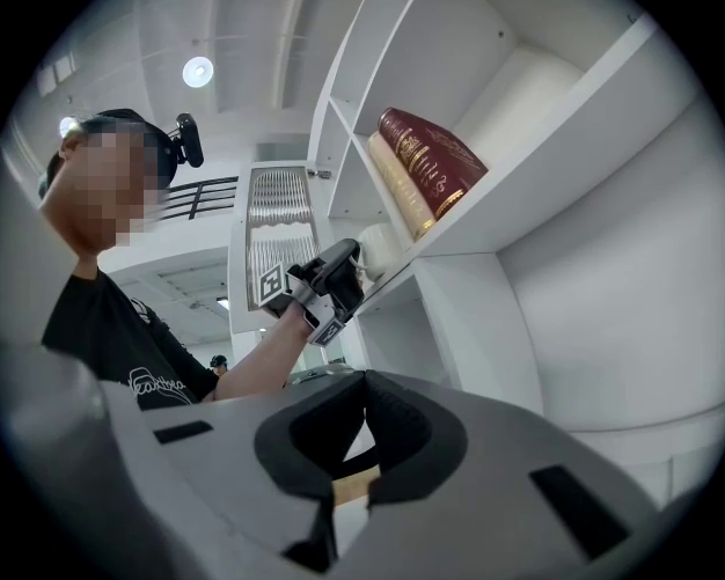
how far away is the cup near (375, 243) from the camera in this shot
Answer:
Estimated at 30.5 centimeters.
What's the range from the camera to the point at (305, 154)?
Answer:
Roughly 286.7 centimeters from the viewpoint.
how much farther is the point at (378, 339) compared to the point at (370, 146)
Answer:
Something like 17.8 centimeters.
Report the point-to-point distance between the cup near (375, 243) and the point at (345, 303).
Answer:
About 11.9 centimeters.
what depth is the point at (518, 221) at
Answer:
About 17.8 centimeters from the camera.
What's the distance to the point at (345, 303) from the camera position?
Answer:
30.1 centimeters.
